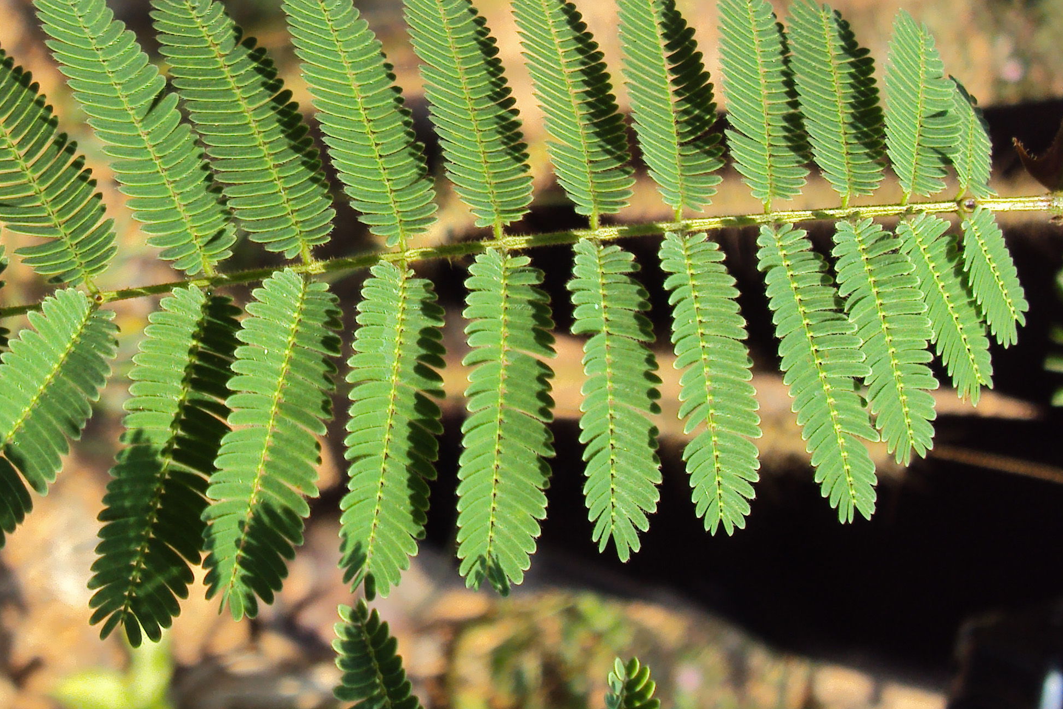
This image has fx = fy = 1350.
### Pick the farther one: the surface at (220, 466) or the surface at (925, 195).
[A] the surface at (925, 195) [B] the surface at (220, 466)
[A]

### What's the camera's distance to the green leaflet near (165, 465)?
[A] 140 millimeters [B] 731 millimeters [C] 243 millimeters [D] 421 millimeters
[A]

### Depth of the surface at (187, 518) from the viewer?
[A] 304 millimeters [B] 139 millimeters [C] 663 millimeters
[B]

### depth of the surface at (234, 556)
[A] 28 millimeters [B] 62 millimeters [C] 136 millimeters
[C]

### Could you tell me how far apart the green leaflet near (165, 465) and the surface at (187, 518) really are?
6 millimeters

